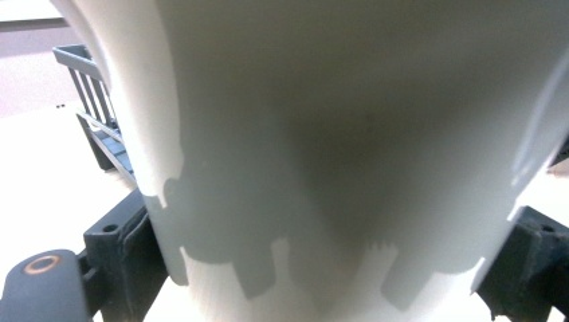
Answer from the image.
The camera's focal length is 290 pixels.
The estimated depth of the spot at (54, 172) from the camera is 28.0 cm.
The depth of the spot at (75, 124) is 38.5 cm.
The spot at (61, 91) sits 128.6 cm from the camera.
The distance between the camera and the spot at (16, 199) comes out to 24.3 cm.
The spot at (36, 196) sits 24.6 cm from the camera.
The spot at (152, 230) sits 7.2 cm from the camera.
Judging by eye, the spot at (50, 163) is 29.5 cm from the camera.
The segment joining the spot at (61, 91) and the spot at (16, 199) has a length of 134.2 cm.
